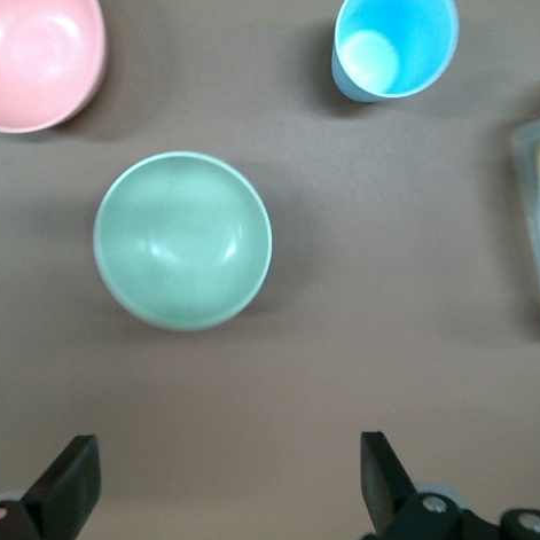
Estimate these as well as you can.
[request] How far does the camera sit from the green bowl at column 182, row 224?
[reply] 38.5 cm
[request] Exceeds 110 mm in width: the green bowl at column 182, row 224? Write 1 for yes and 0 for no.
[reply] 1
